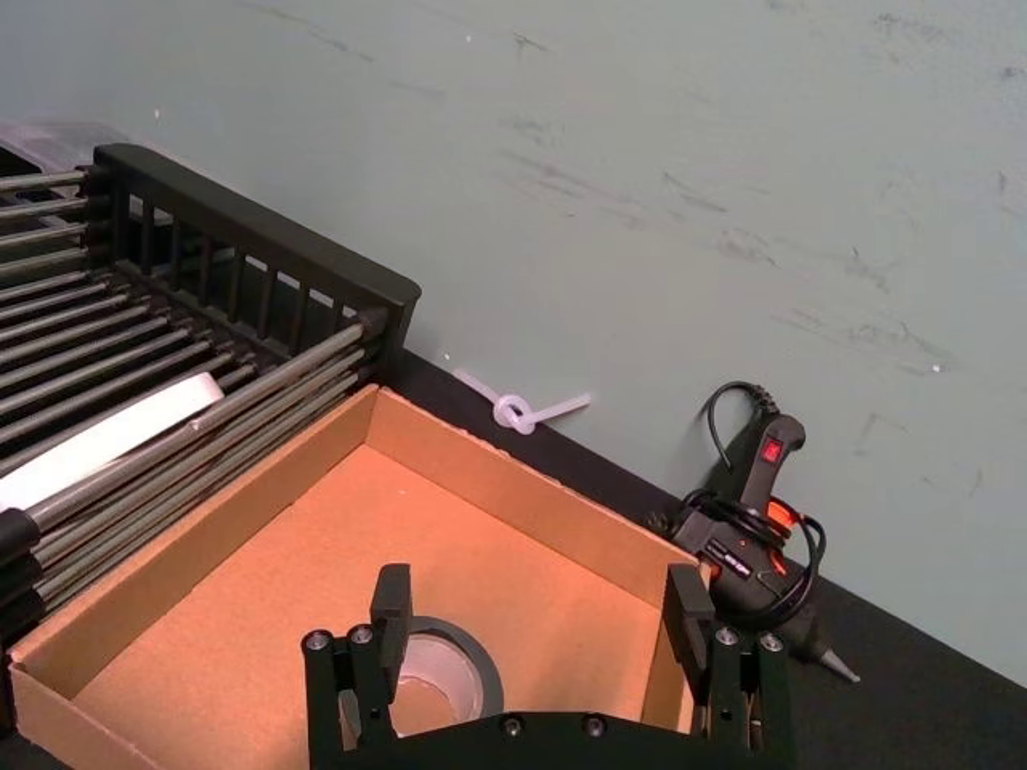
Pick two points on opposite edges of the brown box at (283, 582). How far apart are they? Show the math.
Real size ≈ 24.7 cm
Edge pixels: (67, 606), (665, 542)
Apparent size = √((665 - 67)² + (606 - 542)²) = 601 px
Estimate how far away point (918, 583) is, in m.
0.376
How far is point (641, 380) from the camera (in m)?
0.399
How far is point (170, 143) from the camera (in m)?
0.487
